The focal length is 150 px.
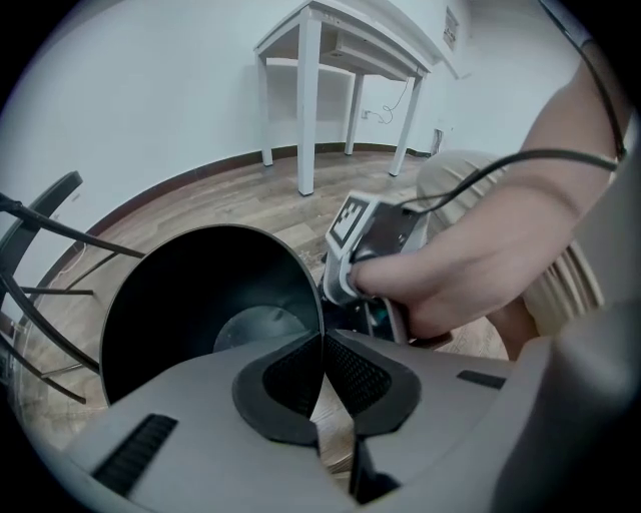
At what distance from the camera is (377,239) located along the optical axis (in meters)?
0.148

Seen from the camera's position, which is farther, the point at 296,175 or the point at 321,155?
the point at 321,155

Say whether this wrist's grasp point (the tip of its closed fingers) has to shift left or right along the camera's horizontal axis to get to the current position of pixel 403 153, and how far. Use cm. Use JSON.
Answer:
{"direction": "right", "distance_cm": 54.5}

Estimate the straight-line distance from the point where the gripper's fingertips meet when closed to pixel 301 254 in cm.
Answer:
35.6

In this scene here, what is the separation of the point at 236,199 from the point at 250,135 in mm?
567

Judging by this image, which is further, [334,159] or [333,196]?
[334,159]

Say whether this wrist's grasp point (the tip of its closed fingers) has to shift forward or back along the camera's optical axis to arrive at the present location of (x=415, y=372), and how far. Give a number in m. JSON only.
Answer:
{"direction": "back", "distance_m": 0.061}

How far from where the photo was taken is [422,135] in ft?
4.923

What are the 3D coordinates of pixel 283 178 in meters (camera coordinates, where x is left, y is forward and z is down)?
(0.209, 0.785, -0.437)

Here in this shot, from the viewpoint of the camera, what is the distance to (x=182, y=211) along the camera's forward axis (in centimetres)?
56.8

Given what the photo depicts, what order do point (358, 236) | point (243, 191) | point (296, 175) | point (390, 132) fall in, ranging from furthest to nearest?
point (390, 132) → point (296, 175) → point (243, 191) → point (358, 236)

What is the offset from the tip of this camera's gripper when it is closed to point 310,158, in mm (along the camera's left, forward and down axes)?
(49, 438, -447)

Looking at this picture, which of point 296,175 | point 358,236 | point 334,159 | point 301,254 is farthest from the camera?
point 334,159

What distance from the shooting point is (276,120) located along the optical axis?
0.809 meters

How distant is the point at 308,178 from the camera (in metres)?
0.613

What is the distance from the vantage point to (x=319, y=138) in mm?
1069

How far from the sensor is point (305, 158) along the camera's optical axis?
539 millimetres

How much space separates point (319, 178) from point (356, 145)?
84.1 centimetres

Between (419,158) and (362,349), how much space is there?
92.26 inches

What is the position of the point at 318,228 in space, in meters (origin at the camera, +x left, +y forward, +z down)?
(0.008, 0.534, -0.098)

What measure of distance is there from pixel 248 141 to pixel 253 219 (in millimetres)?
722

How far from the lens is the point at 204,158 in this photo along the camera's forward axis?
0.730 metres

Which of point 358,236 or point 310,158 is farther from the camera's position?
point 310,158

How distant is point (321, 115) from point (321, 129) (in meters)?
0.112

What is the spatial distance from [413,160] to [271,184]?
163.0cm

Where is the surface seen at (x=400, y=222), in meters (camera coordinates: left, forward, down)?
(-0.079, 0.139, -0.033)

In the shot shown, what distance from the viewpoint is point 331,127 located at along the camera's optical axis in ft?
3.401
